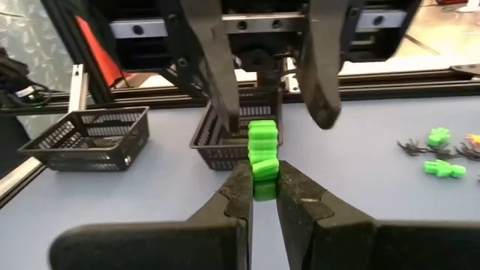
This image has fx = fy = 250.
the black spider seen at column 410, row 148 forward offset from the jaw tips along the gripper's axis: 191 mm
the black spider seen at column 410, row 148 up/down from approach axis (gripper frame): down 71 mm
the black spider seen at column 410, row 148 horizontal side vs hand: right
